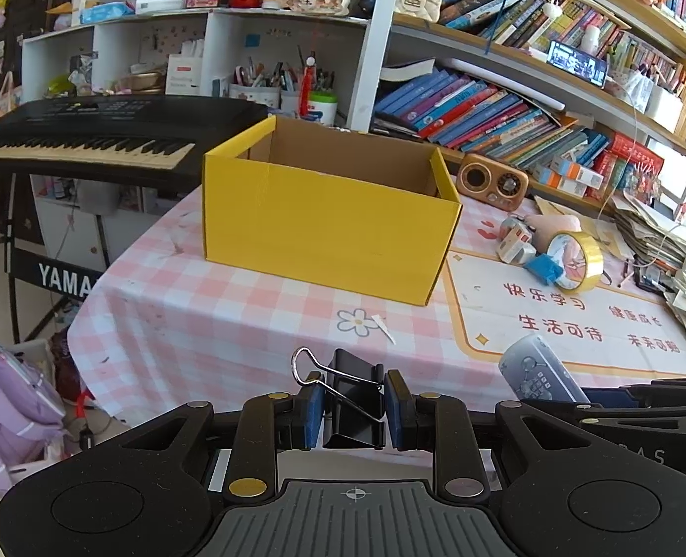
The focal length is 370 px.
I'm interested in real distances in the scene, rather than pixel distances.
Q1. how far apart the spot at pixel (81, 395) and the spot at pixel (257, 263)
A1. 0.849 m

Q2. How much is the distance from the spot at pixel (548, 168) to the spot at pixel (130, 406)?
A2. 0.996 m

Q3. What's the depth of the spot at pixel (548, 168) in this frame?
A3. 0.793 m

Q4. I'd like to know which is nearer the camera: the spot at pixel (212, 270) or the spot at pixel (359, 373).
A4. the spot at pixel (359, 373)

